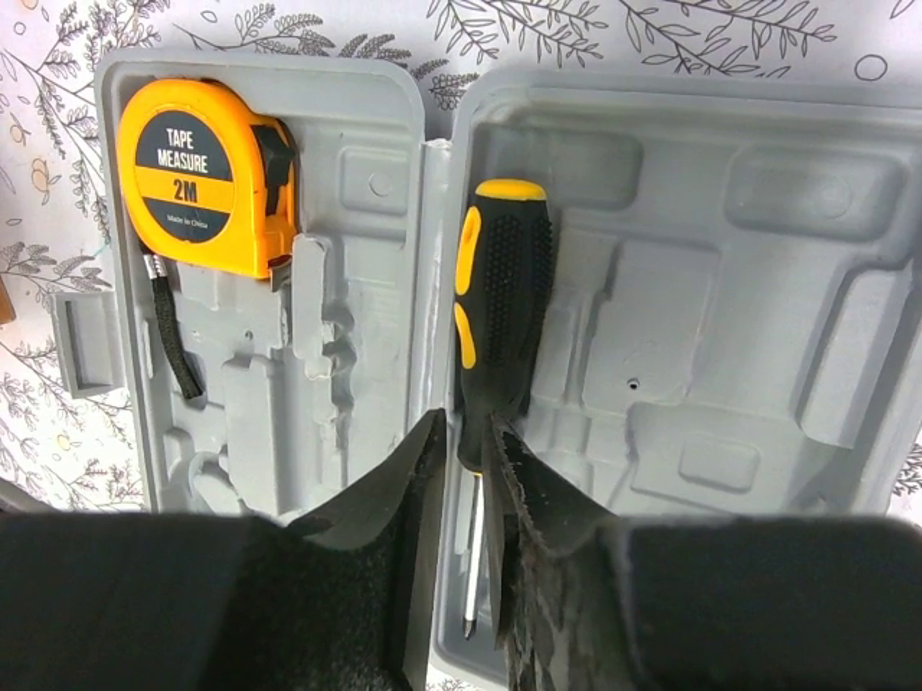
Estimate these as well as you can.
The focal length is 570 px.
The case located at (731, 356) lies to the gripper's right.
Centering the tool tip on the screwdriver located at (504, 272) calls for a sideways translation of 1.0 cm right.
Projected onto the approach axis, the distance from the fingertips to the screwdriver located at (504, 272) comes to 2.5 cm.
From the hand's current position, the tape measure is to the left.
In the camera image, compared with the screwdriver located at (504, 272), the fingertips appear lower.
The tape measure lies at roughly 17.2 cm from the camera.
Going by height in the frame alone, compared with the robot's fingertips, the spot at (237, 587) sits lower.
